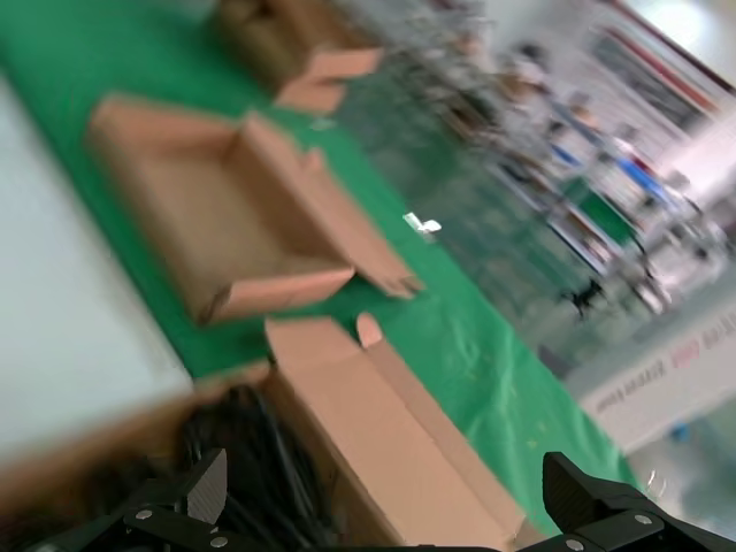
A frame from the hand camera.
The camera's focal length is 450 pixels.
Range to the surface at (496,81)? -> Approx. 4.81 m.
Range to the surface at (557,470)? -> Approx. 0.14 m.
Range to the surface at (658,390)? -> Approx. 1.33 m.
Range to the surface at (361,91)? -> Approx. 4.11 m.
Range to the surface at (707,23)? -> Approx. 4.15 m.
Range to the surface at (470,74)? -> Approx. 4.92 m.
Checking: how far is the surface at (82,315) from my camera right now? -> Approx. 0.33 m.
